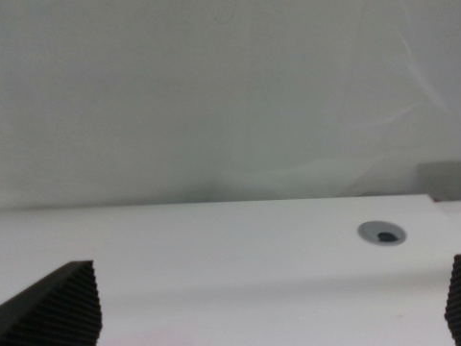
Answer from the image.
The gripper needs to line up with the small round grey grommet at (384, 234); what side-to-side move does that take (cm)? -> 14.7 cm right.
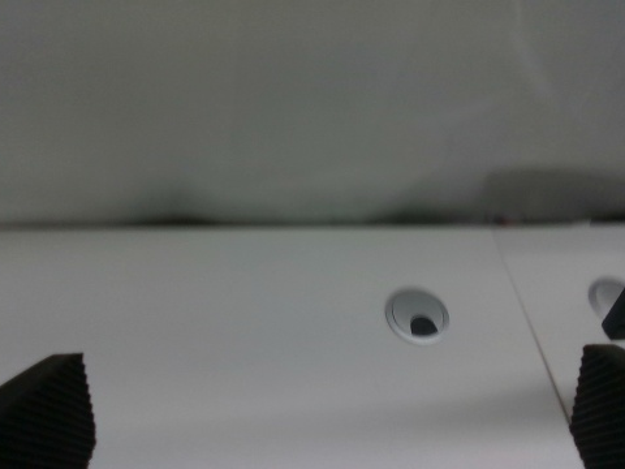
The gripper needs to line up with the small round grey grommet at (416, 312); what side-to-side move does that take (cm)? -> 8.4 cm right.
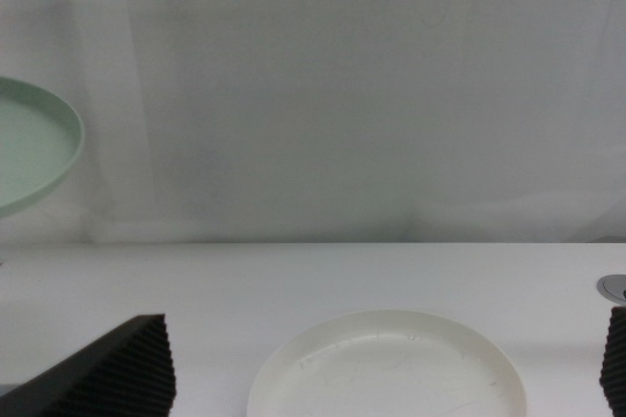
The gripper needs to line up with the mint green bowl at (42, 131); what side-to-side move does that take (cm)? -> 28.3 cm left.
